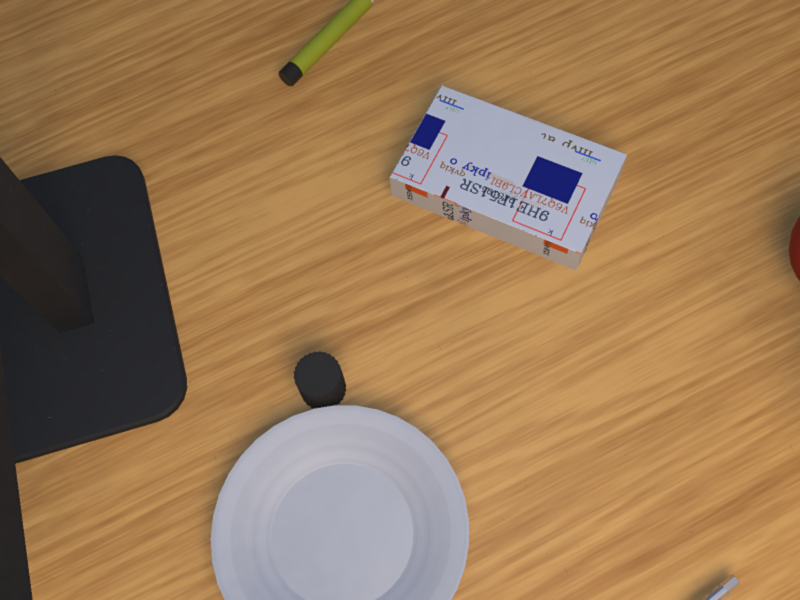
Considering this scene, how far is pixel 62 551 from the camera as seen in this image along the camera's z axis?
626mm

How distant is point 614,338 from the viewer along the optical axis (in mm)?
663

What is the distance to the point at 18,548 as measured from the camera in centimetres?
50.1

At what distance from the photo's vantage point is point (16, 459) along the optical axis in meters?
0.643

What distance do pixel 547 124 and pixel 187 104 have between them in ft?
0.937

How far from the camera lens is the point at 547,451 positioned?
63.4cm

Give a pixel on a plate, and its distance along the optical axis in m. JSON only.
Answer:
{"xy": [340, 513], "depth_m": 0.621}

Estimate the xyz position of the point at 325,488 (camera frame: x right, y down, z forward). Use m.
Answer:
(-0.049, 0.124, 0.628)

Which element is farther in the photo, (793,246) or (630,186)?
(630,186)

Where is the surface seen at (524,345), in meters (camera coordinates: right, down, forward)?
(0.087, 0.032, 0.665)

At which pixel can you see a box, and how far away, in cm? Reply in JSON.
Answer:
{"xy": [508, 176], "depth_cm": 68.6}

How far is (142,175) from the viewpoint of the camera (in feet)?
2.388

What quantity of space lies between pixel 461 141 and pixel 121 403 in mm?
305

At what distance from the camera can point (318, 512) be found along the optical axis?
0.622 m

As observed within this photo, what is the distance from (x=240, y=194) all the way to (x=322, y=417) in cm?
19.6

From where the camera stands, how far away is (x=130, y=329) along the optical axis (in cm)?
67.5

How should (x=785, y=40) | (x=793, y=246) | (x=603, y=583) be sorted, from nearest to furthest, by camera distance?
(x=603, y=583), (x=793, y=246), (x=785, y=40)

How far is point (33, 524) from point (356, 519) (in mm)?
216

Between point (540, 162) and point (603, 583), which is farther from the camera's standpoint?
point (540, 162)
